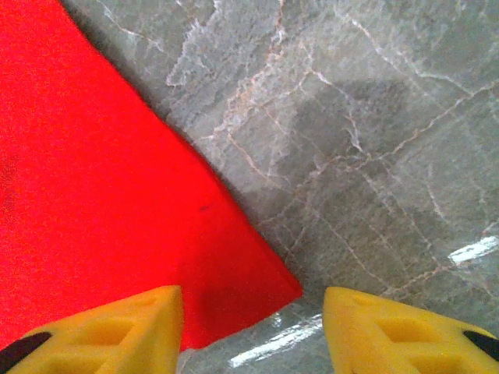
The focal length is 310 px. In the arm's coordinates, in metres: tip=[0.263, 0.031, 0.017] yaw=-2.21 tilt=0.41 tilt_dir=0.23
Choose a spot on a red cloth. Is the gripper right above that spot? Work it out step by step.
Red cloth: pixel (115, 212)
Where the gripper would land: (256, 294)
Offset right in the picture ≈ -0.047 m
Offset up in the picture ≈ 0.023 m
Picture right, in the arm's axes = (cos(yaw), sin(yaw)) = (cos(-2.21), sin(-2.21)) = (-0.597, -0.803)
Picture up, in the arm's axes = (-sin(yaw), cos(yaw)) = (0.803, -0.597)
Move = offset right · picture right + offset up · picture up = -0.047 · (-0.597, -0.803) + 0.023 · (0.803, -0.597) = (0.047, 0.024) m
Goal = tip + move = (0.263, 0.031) + (0.047, 0.024) = (0.310, 0.055) m
Distance to move = √(0.047² + 0.024²) = 0.053 m
Lined up (within 0.02 m)? 0.053 ≥ 0.02, so no
